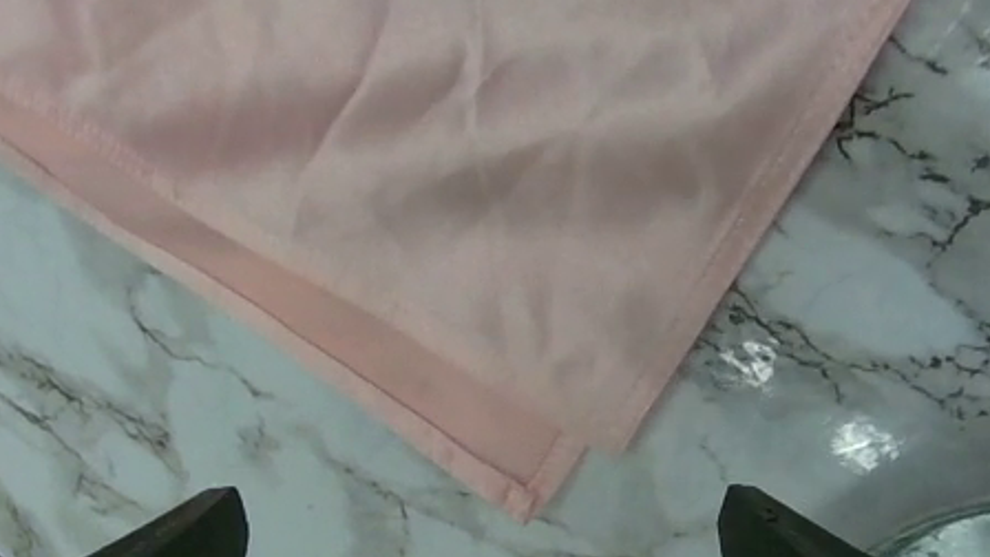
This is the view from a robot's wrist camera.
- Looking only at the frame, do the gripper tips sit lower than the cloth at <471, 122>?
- Yes.
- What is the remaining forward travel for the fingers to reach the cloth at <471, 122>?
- 10.7 cm.
